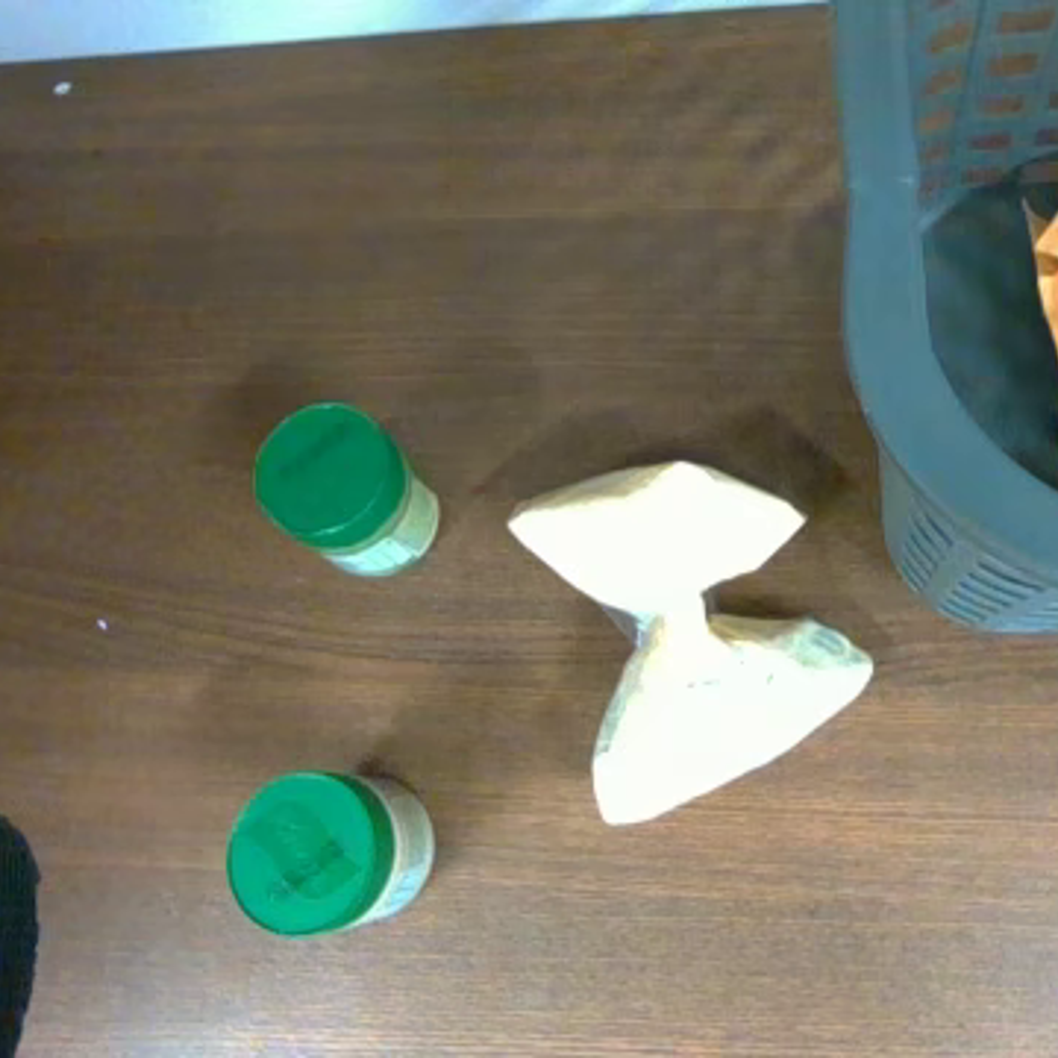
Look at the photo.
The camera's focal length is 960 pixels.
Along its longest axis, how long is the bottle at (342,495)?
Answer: 3.8 in.
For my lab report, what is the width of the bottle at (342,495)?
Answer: 2.4 in.
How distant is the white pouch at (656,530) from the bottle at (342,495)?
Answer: 5.7 in.
